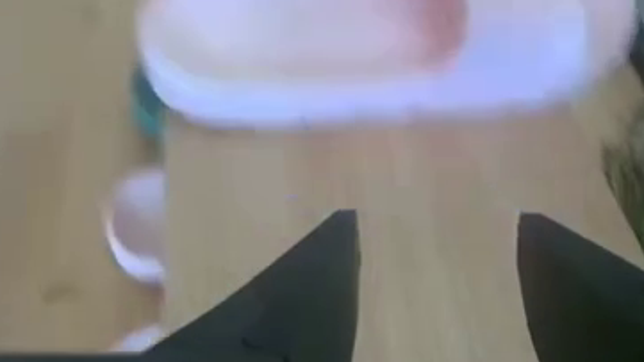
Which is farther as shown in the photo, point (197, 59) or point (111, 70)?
point (111, 70)

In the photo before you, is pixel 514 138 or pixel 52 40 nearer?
pixel 514 138

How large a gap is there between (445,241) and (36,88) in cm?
35.7

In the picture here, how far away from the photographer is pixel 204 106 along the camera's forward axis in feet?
0.82

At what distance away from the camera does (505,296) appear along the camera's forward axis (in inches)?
8.85

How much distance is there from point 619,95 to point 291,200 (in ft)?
1.24

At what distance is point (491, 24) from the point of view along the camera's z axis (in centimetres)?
23.7

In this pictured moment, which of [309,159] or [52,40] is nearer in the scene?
[309,159]

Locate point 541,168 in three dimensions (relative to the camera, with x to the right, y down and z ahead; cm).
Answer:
(10.3, -0.6, 26.2)

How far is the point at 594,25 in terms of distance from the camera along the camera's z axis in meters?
0.26

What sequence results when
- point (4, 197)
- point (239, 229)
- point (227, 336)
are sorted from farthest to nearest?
1. point (4, 197)
2. point (239, 229)
3. point (227, 336)

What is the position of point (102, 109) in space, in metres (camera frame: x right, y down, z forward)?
(-0.162, -0.054, 0.449)

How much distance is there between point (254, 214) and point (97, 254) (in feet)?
0.61

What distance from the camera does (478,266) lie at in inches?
9.13

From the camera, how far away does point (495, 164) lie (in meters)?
0.26

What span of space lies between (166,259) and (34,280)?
0.19 m

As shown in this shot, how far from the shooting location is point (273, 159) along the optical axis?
0.26 meters

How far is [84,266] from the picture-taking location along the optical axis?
1.243 feet

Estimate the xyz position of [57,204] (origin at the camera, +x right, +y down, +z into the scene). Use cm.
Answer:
(-17.3, 1.5, 40.3)

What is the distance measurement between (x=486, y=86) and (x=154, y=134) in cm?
26.6

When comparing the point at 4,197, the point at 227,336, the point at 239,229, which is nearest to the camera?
the point at 227,336

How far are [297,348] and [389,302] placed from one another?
15.4 cm

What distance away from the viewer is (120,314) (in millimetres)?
362
